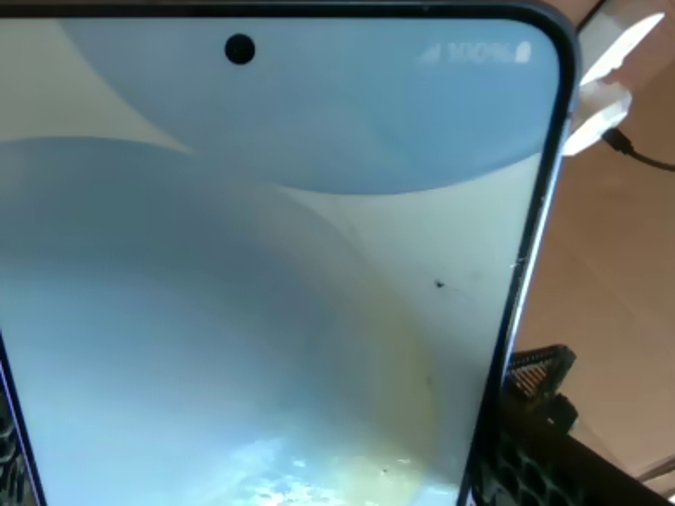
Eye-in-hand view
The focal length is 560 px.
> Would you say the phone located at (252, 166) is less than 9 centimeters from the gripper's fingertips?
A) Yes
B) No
A
